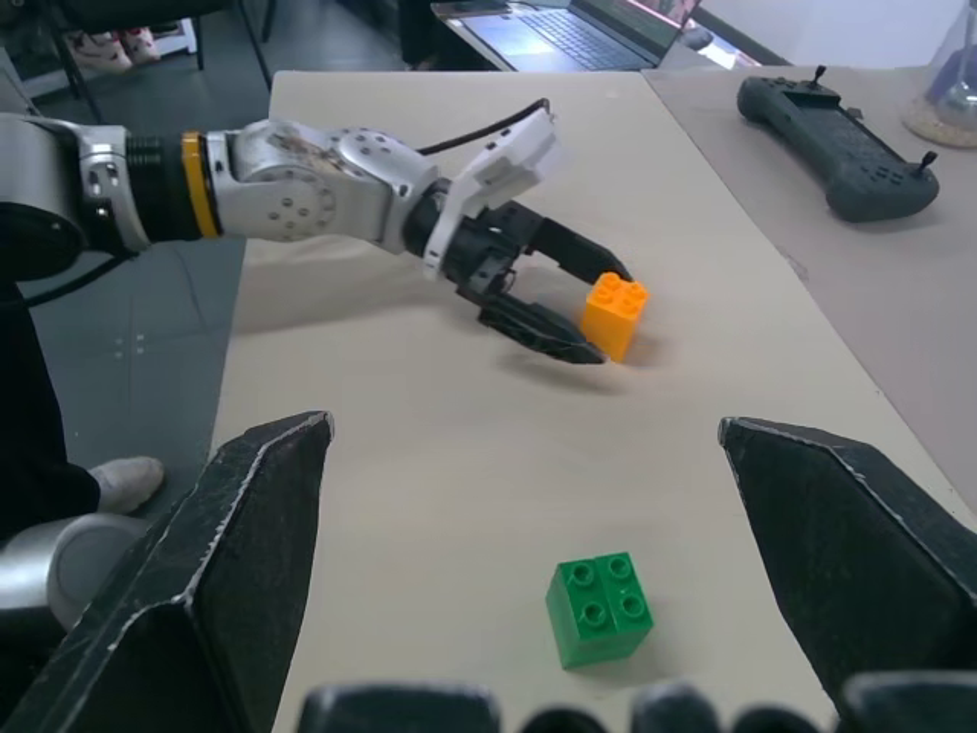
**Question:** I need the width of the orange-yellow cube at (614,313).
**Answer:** about 3.2 centimeters

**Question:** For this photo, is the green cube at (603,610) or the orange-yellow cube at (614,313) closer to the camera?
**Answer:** the green cube

